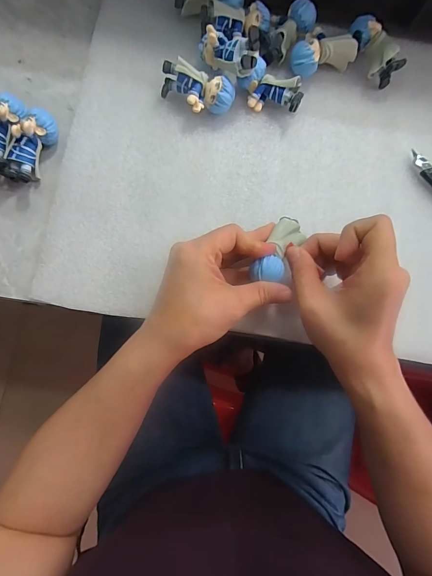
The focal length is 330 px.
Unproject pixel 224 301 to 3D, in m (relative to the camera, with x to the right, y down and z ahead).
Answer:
(0.006, 0.009, 0.229)

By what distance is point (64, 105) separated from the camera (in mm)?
303

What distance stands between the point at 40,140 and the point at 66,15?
14.2cm

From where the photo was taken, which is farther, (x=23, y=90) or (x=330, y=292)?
(x=23, y=90)

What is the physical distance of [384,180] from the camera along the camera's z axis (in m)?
0.314

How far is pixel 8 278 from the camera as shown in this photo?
0.885ft

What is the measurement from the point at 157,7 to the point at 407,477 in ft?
1.484

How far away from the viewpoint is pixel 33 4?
1.034 ft

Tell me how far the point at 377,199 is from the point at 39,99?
0.325m

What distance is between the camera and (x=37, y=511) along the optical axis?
0.234m

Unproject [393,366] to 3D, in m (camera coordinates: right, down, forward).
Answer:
(0.125, 0.056, 0.232)

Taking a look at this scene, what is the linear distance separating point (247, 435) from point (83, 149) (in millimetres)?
417

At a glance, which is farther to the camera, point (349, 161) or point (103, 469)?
point (349, 161)

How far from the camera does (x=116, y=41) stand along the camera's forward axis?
0.310 metres

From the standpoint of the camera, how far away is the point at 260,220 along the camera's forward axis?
295 mm

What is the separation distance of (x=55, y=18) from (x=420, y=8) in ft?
1.118

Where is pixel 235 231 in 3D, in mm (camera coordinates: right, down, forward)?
(14, -40, 234)

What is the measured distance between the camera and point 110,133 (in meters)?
0.293

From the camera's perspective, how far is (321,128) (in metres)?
0.316

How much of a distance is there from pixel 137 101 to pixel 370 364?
295 millimetres

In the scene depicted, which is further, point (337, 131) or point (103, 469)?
point (337, 131)
